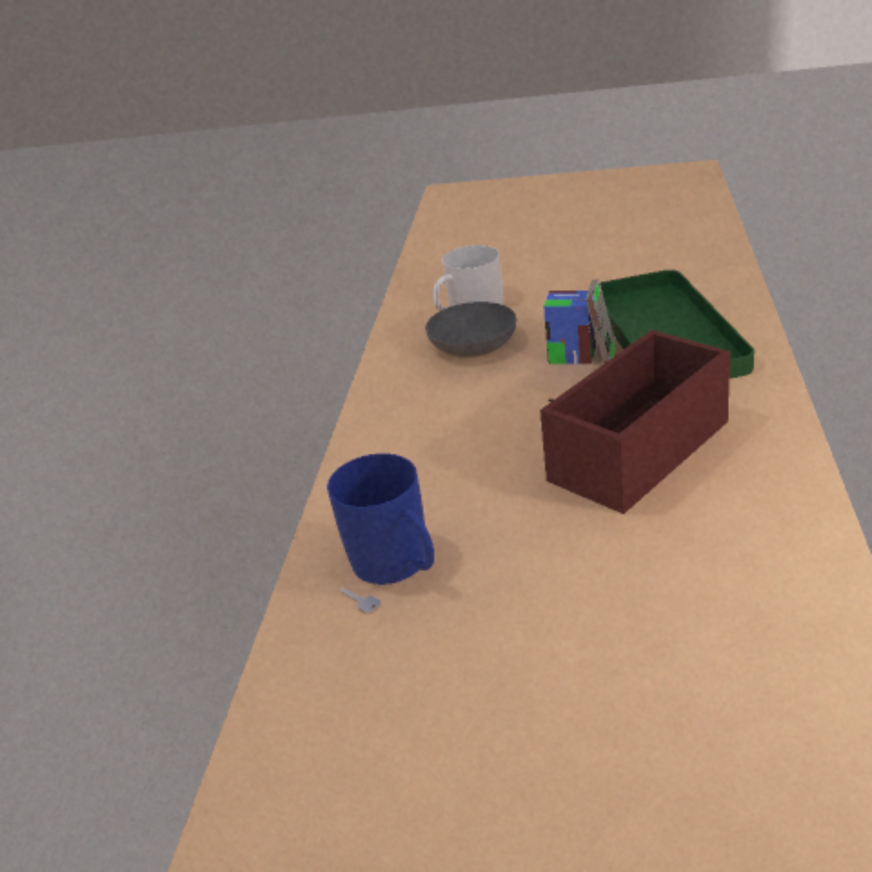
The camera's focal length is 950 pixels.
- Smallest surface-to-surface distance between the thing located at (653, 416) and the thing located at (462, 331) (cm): 24.8
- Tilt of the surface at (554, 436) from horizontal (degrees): 90
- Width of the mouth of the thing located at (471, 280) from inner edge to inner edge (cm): 9.1
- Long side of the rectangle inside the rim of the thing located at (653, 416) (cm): 21.3
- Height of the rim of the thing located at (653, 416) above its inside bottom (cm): 9.5
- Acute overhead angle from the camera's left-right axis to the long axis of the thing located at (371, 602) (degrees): 43
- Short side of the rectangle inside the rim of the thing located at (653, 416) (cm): 9.7
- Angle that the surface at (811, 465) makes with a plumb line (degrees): 90
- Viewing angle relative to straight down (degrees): 57
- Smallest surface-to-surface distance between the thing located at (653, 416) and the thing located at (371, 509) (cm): 17.3
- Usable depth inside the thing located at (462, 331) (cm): 3.9
